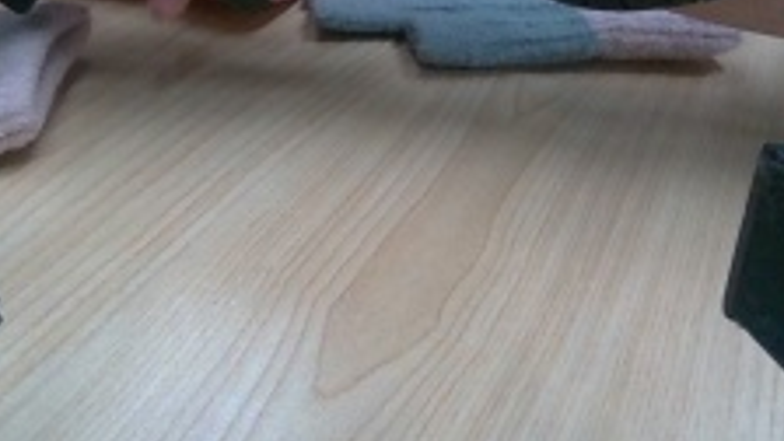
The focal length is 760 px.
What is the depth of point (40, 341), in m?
0.164
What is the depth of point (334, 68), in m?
0.268
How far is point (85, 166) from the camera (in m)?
0.216
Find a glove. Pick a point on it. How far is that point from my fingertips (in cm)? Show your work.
Where the fingertips would meet: at (356, 184), depth ≈ 11.2 cm
Glove: at (474, 22), depth ≈ 27.9 cm
Forward = object depth - fingertip depth = 27.9 - 11.2 = 16.7 cm
Right of the fingertips ≈ 5.9 cm
Down from the fingertips ≈ -4.9 cm
Straight-line distance = √(forward² + right² + down²) = √(16.7² + 5.9² + (-4.9)²) = 18.4 cm
